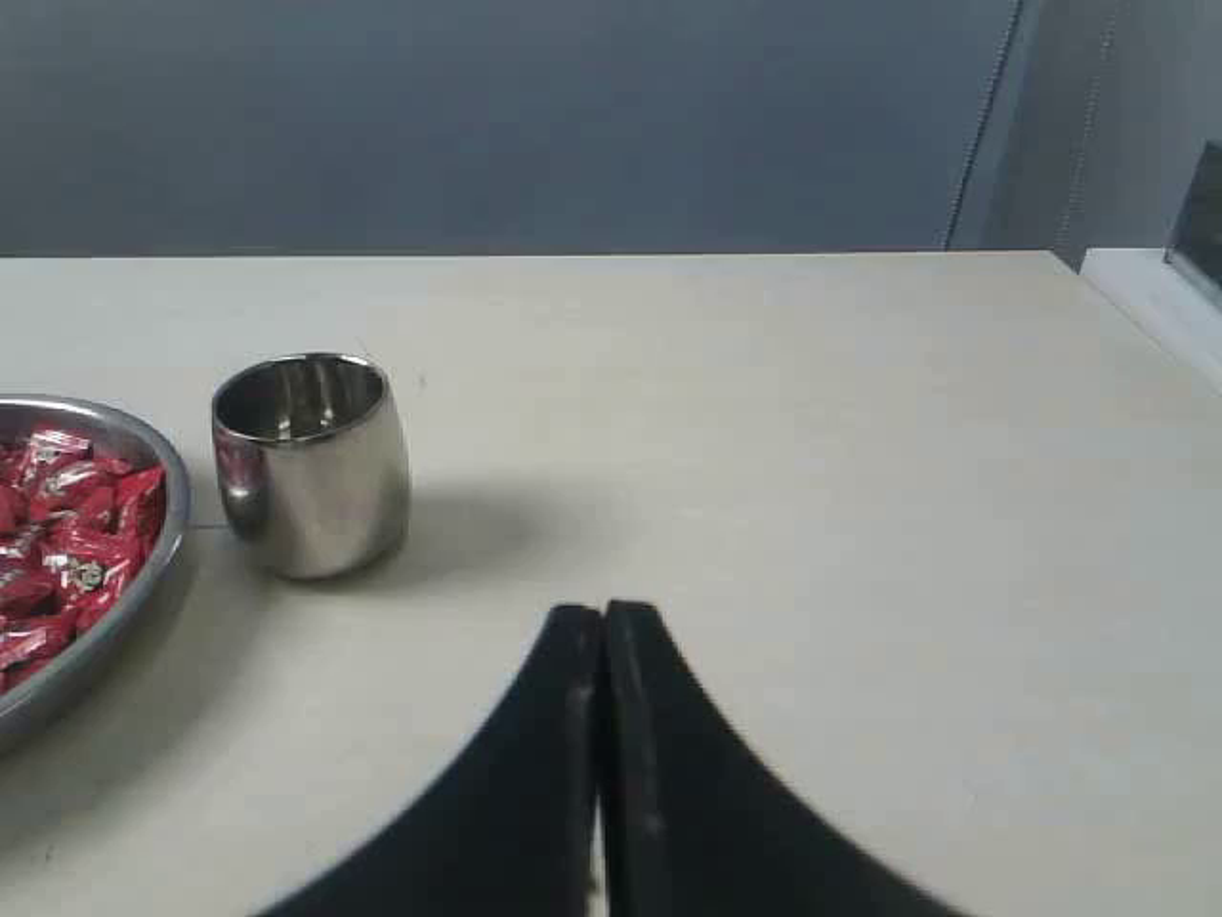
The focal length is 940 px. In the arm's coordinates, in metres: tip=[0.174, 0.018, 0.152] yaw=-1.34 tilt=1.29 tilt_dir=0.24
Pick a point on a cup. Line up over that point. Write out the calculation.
Cup: pixel (312, 469)
Where the gripper would land: below the image
Gap right in the image ≈ -0.107 m
Gap up in the image ≈ 0.189 m
Image right, in the arm's axes = (cos(yaw), sin(yaw)) = (cos(-1.34), sin(-1.34)) = (0.229, -0.973)
Image up, in the arm's axes = (-sin(yaw), cos(yaw)) = (0.973, 0.229)
Move = gap right × image right + gap up × image up = -0.107 × (0.229, -0.973) + 0.189 × (0.973, 0.229) = (0.159, 0.147) m
Target = tip + move = (0.174, 0.018) + (0.159, 0.147) = (0.333, 0.165) m
Length of the move = √(0.159² + 0.147²) = 0.217 m
Lined up before moving (within 0.02 m)? 0.217 ≥ 0.02, so no
